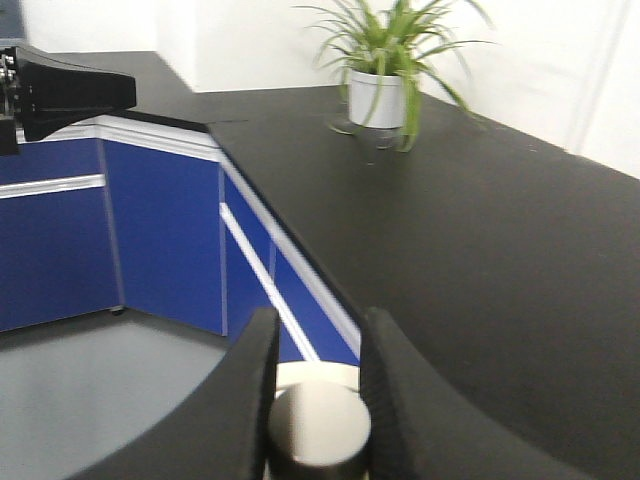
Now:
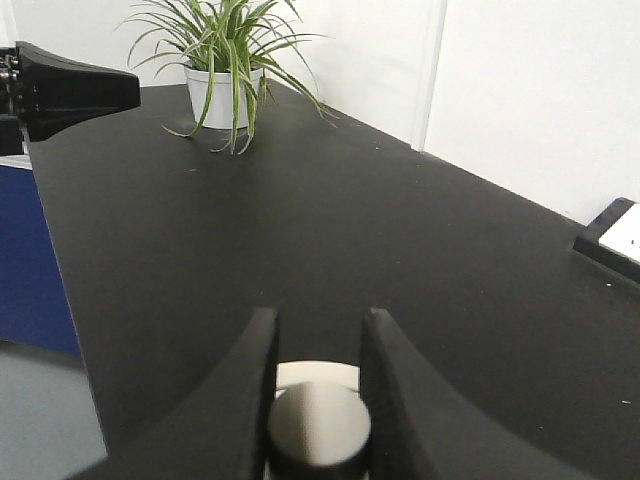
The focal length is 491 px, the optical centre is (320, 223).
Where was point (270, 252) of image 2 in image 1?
[479, 240]
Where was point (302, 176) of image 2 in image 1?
[475, 174]
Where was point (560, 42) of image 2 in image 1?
out of view
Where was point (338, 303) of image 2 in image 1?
[566, 289]
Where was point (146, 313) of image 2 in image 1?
[398, 284]
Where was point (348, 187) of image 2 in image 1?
[523, 186]
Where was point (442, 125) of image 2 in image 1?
[606, 130]
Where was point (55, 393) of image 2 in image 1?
[198, 363]
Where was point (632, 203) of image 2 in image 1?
out of view
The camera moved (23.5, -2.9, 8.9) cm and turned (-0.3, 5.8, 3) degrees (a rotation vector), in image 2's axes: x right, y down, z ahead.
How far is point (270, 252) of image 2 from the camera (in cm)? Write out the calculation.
Same point in image 1: (479, 240)
Lens distortion: small
Without the rotation = (479, 240) rotated by (0.3, -5.8, -3) degrees = (426, 230)
Parallax in x = 426 − 270 = 156 px
Pixels from centre = 426 − 320 = 106 px
Depth = (focal length × move right − pixels from centre × move ahead) / parallax = (491 × 23.5 − 106 × 8.9) / 156 = (11538.5 − 943.4) / 156 = 10595.1 / 156 = 67.9 cm
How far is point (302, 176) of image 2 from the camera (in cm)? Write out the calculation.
Same point in image 1: (475, 174)
Lens distortion: small
Without the rotation = (475, 174) rotated by (0.3, -5.8, -3) degrees = (419, 166)
Parallax in x = 419 − 302 = 117 px
Pixels from centre = 419 − 320 = 99 px
Depth = (focal length × move right − pixels from centre × move ahead) / parallax = (491 × 23.5 − 99 × 8.9) / 117 = (11538.5 − 881.1) / 117 = 10657.4 / 117 = 91.1 cm
